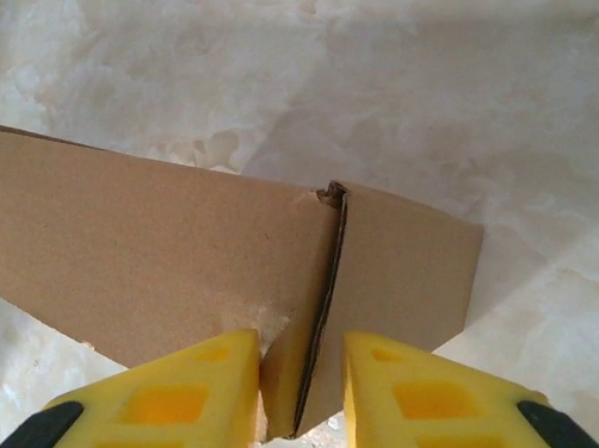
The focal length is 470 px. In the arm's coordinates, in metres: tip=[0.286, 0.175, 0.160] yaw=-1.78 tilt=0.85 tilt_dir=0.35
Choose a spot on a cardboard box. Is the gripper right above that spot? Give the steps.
Cardboard box: pixel (144, 257)
Where the gripper would land: (302, 353)
Offset right in the image ≈ -0.043 m
Offset up in the image ≈ 0.020 m
Image right, in the arm's axes = (cos(yaw), sin(yaw)) = (cos(-1.78), sin(-1.78)) = (-0.208, -0.978)
Image up, in the arm's axes = (-sin(yaw), cos(yaw)) = (0.978, -0.208)
Move = offset right × image right + offset up × image up = -0.043 × (-0.208, -0.978) + 0.020 × (0.978, -0.208) = (0.029, 0.038) m
Goal = tip + move = (0.286, 0.175) + (0.029, 0.038) = (0.315, 0.213) m
Distance to move = √(0.029² + 0.038²) = 0.048 m
Lined up (within 0.02 m)? 0.048 ≥ 0.02, so no
